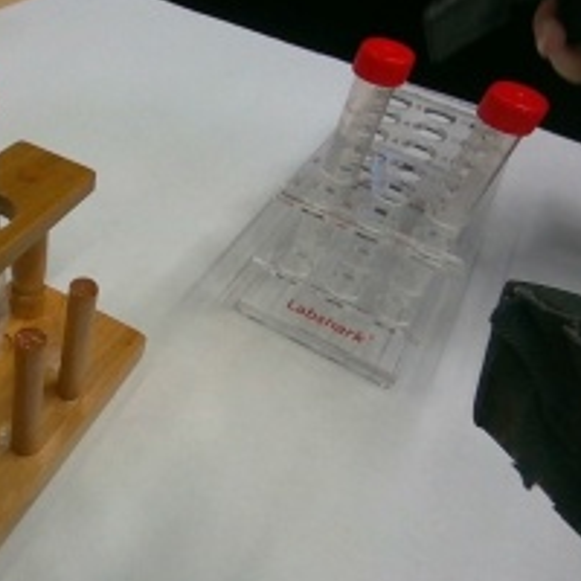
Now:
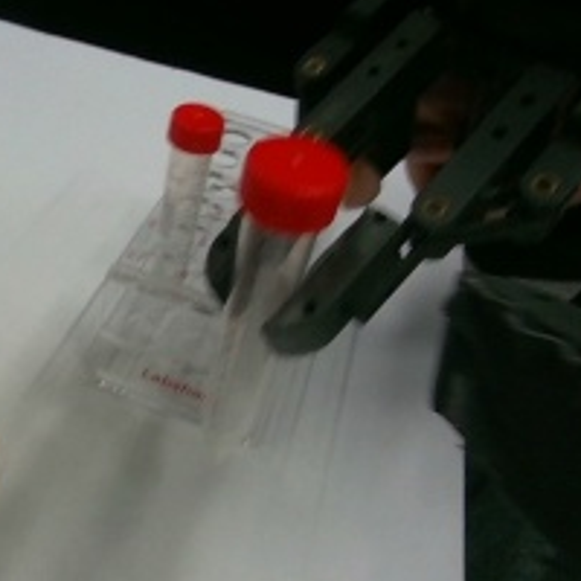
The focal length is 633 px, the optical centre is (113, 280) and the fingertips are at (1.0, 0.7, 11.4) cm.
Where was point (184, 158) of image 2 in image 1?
[364, 90]
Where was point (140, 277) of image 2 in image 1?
[306, 200]
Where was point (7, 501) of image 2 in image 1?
[152, 396]
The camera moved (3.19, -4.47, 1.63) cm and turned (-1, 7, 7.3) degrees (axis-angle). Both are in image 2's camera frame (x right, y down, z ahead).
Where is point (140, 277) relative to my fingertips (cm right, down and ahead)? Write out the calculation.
Match in image 1: (306, 200)
Lens distortion: small
Corrected for the turn = (306, 200) rotated by (1, -7, -7.3) degrees = (213, 173)
Parallax in y = 173 − 277 = -104 px
Pixels from centre = 173 − 280 = -107 px
Depth = (focal length × move down − pixels from centre × move ahead) / parallax = (633 × (-4.47) − (-107) × 1.63) / (-104) = (-2829.51 − (-174.41)) / (-104) = -2655.1 / (-104) = 25.5 cm
Right of the camera = (x − centre x) × depth / focal length = (140 − 113) × 25.5 / 633 = 1.1 cm
Down from the camera = (y − centre y) × depth / focal length = (277 − 280) × 25.5 / 633 = -0.1 cm
Offset = (right, down, depth) − fingertips = (1.1, -0.1, 25.5) − (1.0, 0.7, 11.4) = (0.1, -0.8, 14.1) cm
Is that point where the fingertips would close? no
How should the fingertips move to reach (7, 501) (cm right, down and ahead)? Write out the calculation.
Match in image 1: (152, 396)
Lens distortion: small
Corrected for the turn = (152, 396) rotated by (1, -7, -7.3) degrees = (88, 384)
Parallax in y = 384 − 501 = -117 px
Pixels from centre = 384 − 280 = 104 px
Depth = (focal length × move down − pixels from centre × move ahead) / parallax = (633 × (-4.47) − 104 × 1.63) / (-117) = (-2829.51 − 169.52) / (-117) = -2999.03 / (-117) = 25.6 cm
Right of the camera = (x − centre x) × depth / focal length = (7 − 113) × 25.6 / 633 = -4.3 cm
Down from the camera = (y − centre y) × depth / focal length = (501 − 280) × 25.6 / 633 = 8.9 cm
Offset = (right, down, depth) − fingertips = (-4.3, 8.9, 25.6) − (1.0, 0.7, 11.4) = (-5.3, 8.2, 14.2) cm
Is that point where the fingertips would close? no
